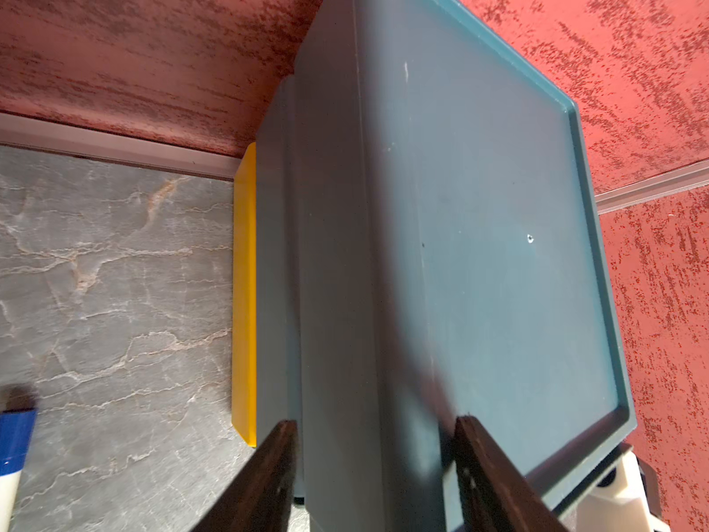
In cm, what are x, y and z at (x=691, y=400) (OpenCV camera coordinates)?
(59.2, 22.1, 48.1)

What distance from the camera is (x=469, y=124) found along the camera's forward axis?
0.124 metres

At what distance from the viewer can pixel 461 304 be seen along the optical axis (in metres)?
0.104

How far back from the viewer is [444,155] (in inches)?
4.38

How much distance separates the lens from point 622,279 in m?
0.559

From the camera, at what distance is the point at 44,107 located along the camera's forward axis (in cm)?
23.8

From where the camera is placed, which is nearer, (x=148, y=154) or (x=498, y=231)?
(x=498, y=231)

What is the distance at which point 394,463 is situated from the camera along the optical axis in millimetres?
81

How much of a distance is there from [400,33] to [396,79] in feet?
0.070

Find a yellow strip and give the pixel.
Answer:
(244, 295)

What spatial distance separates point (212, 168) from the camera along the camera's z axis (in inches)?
11.57

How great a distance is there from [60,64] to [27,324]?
157 mm

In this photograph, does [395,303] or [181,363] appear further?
[181,363]

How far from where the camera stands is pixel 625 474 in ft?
0.585

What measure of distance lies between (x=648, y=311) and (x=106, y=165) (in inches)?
32.15

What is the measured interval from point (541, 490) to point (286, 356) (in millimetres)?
119

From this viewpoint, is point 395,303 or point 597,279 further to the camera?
point 597,279

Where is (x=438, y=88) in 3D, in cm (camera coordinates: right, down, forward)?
(3.3, -6.5, 11.5)
